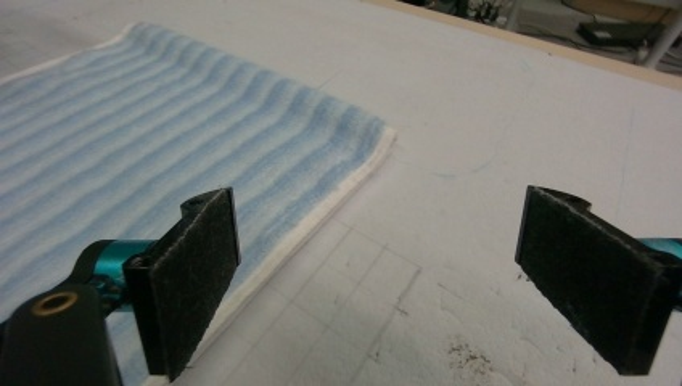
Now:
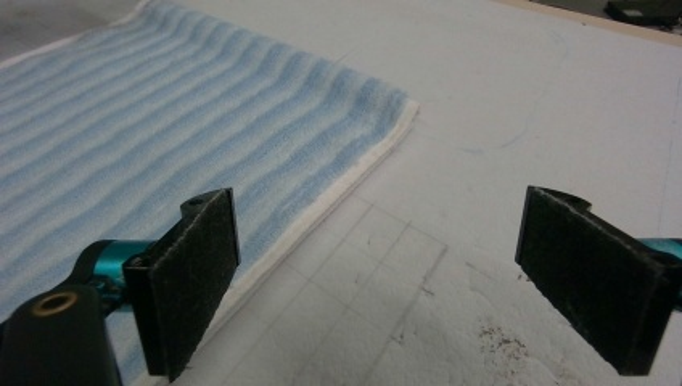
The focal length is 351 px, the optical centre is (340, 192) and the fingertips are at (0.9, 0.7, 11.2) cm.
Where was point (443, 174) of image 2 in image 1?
[417, 198]
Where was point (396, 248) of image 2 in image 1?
[373, 270]
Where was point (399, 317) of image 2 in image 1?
[375, 336]
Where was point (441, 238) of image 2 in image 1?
[415, 260]
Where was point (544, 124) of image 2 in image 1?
[512, 150]
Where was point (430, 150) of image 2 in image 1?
[406, 175]
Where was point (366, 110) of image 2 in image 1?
[346, 136]
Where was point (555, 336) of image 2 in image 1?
[517, 352]
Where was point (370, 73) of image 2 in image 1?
[350, 100]
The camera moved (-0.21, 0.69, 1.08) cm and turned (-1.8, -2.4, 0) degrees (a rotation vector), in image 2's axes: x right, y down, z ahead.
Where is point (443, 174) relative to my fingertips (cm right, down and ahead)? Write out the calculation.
Match in image 1: (417, 198)
Lens distortion: small
With the camera's turn undone = (417, 198) rotated by (1.8, 2.4, 0) degrees = (433, 187)
Disparity in y = 187 − 174 = 13 px
Pixels from centre = 187 − 192 = -5 px
Depth = (focal length × move down − pixels from centre × move ahead) / disparity = (351 × 0.69 − (-5) × 1.08) / 13 = (242.19 − (-5.4)) / 13 = 247.59 / 13 = 19.0 cm
Right of the camera = (x − centre x) × depth / focal length = (443 − 340) × 19.0 / 351 = 5.6 cm
Down from the camera = (y − centre y) × depth / focal length = (174 − 192) × 19.0 / 351 = -1.0 cm
From the fingertips = (right, down, depth) − fingertips = (5.6, -1.0, 19.0) − (0.9, 0.7, 11.2) = (4.7, -1.7, 7.8) cm
Would closing now pinch that exact spot? no
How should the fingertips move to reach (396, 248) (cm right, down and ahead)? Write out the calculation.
Match in image 1: (373, 270)
Lens distortion: small
With the camera's turn undone = (373, 270) rotated by (1.8, 2.4, 0) degrees = (388, 259)
Disparity in y = 259 − 248 = 11 px
Pixels from centre = 259 − 192 = 67 px
Depth = (focal length × move down − pixels from centre × move ahead) / disparity = (351 × 0.69 − 67 × 1.08) / 11 = (242.19 − 72.36) / 11 = 169.83 / 11 = 15.4 cm
Right of the camera = (x − centre x) × depth / focal length = (396 − 340) × 15.4 / 351 = 2.5 cm
Down from the camera = (y − centre y) × depth / focal length = (248 − 192) × 15.4 / 351 = 2.5 cm
From the fingertips = (right, down, depth) − fingertips = (2.5, 2.5, 15.4) − (0.9, 0.7, 11.2) = (1.6, 1.8, 4.2) cm
Would closing now pinch that exact spot? no
